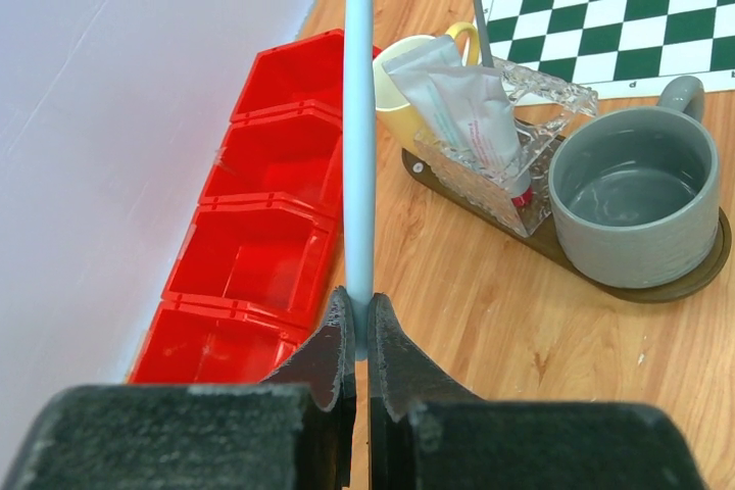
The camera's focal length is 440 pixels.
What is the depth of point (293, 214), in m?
0.467
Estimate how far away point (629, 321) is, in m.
0.335
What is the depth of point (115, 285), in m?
0.592
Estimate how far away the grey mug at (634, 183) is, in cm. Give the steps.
Physical size: about 12.1 cm
Edge pixels: (618, 110), (657, 285)
Apparent size = sqrt((657 - 618)^2 + (285 - 110)^2) = 179 px
Distance from the camera = focal length * physical size / apparent size = 440 * 12.1 / 179 = 29.7 cm
